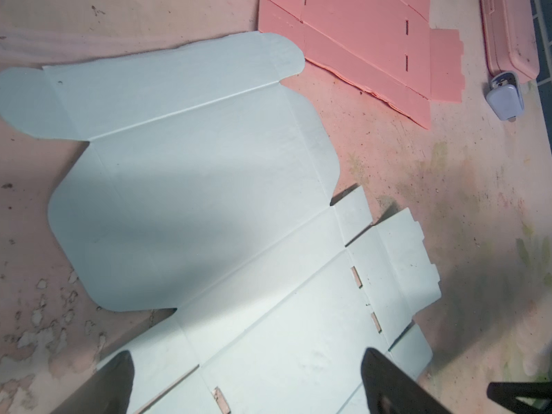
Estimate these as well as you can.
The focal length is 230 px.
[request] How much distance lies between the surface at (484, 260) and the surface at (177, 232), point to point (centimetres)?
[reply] They're about 38.9cm apart.
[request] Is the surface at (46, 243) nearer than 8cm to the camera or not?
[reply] No
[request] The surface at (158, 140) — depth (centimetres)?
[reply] It's roughly 14.8cm from the lens.
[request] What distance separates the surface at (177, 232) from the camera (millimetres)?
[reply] The surface at (177, 232) sits about 144mm away.
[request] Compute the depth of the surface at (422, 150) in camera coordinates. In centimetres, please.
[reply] 30.2cm, roughly.
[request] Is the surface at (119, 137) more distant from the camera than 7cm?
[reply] Yes
